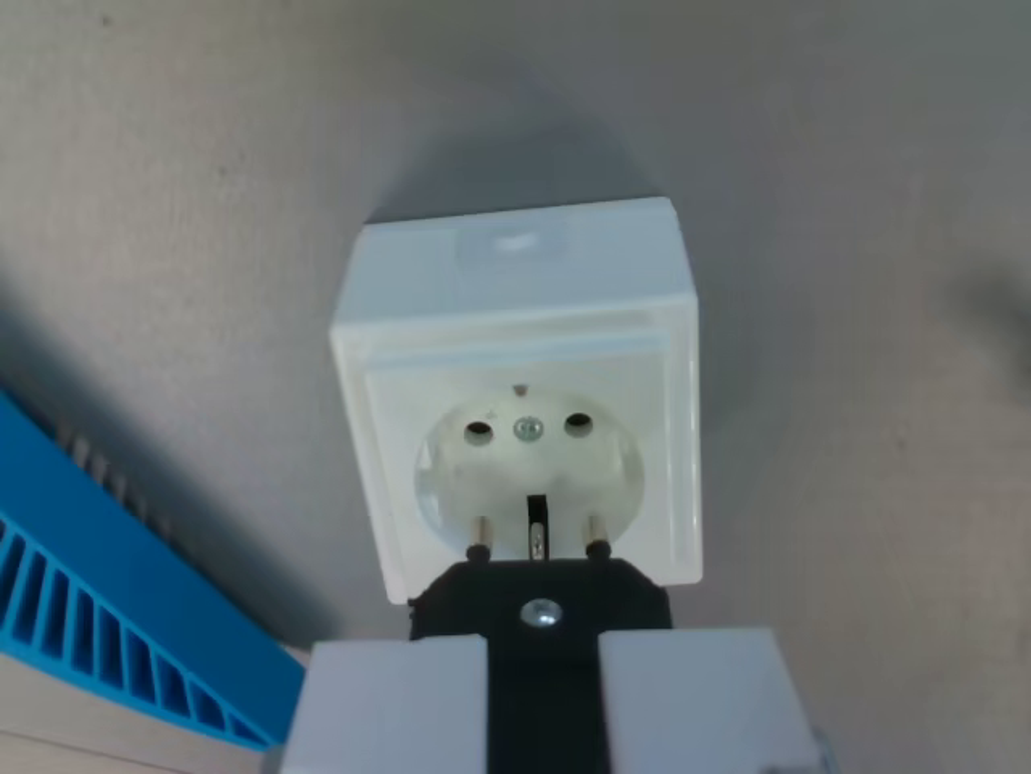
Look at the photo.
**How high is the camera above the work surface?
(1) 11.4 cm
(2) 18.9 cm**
(2)

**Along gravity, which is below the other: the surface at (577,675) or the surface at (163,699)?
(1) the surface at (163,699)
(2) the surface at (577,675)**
(1)

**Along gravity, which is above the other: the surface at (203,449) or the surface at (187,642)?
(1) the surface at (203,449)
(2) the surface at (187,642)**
(2)

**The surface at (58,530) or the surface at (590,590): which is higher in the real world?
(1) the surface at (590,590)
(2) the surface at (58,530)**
(1)

